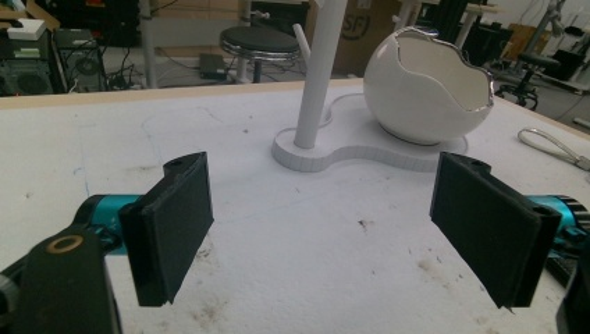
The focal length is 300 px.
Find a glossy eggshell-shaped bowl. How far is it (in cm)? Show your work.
Position in the image: (429, 95)
Opposite edges: (368, 63), (483, 120)
Size in the image = sqrt((483 - 368)^2 + (120 - 63)^2) = 128 px
Physical size: about 12.6 cm
Distance = focal length * physical size / size in the image = 300 * 12.6 / 128 = 29.5 cm
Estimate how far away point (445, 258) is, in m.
0.217
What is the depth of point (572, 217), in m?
0.071
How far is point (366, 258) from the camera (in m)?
0.204
